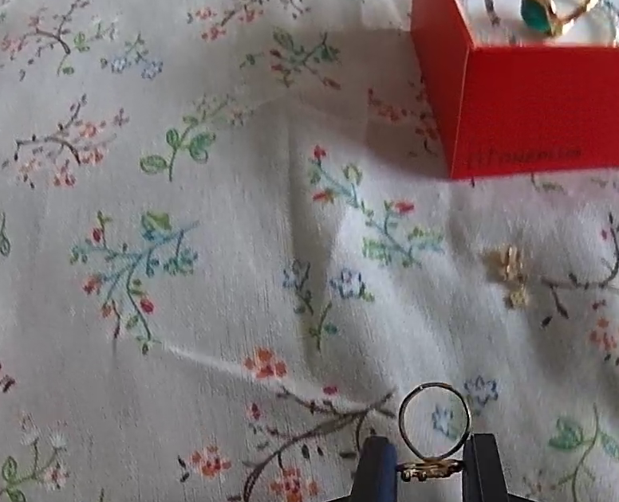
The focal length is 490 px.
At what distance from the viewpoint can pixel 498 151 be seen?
18.9 cm

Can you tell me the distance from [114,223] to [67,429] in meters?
0.073

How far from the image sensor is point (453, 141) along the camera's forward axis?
0.189 m

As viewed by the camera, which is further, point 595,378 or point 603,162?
point 603,162

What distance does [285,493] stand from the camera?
14.4cm

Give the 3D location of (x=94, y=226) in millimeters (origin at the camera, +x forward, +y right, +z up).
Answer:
(200, -77, 9)

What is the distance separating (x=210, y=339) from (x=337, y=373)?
3.9cm

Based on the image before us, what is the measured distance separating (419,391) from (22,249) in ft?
0.497

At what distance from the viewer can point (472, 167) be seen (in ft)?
0.642

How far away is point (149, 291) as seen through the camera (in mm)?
182

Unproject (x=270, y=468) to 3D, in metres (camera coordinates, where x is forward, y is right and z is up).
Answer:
(0.148, -0.012, -0.057)

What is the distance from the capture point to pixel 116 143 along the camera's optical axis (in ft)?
0.718

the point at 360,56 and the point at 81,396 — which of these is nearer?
the point at 81,396

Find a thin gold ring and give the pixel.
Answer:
(433, 386)

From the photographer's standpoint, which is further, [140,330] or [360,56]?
[360,56]

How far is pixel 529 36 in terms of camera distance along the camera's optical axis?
0.605ft

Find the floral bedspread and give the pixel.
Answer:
(116,234)

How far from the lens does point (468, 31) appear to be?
0.157 metres

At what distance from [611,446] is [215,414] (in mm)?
112
